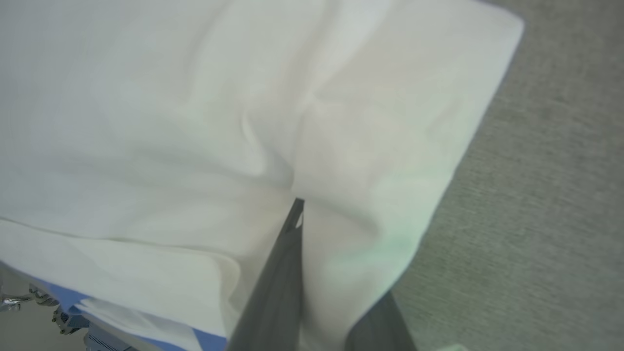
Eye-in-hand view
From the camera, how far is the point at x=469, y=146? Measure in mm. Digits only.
87
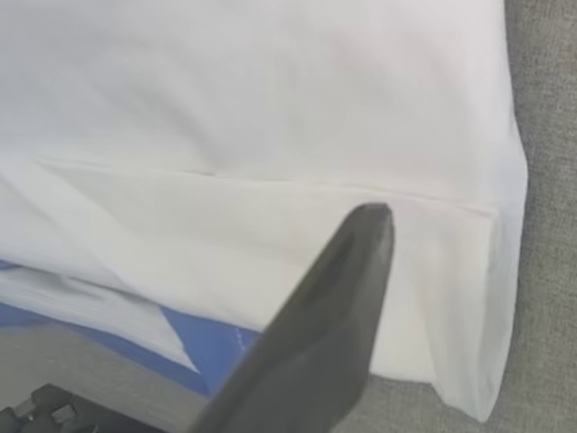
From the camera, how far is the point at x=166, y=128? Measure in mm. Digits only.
210
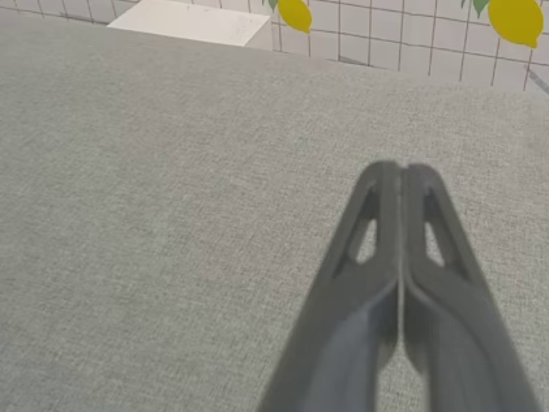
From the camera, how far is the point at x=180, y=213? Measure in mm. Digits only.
317
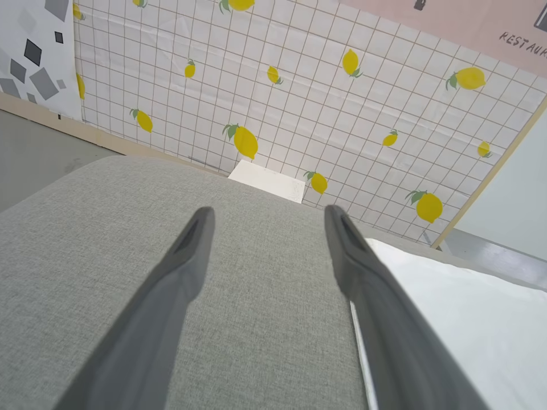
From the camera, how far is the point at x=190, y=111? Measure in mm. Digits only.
810
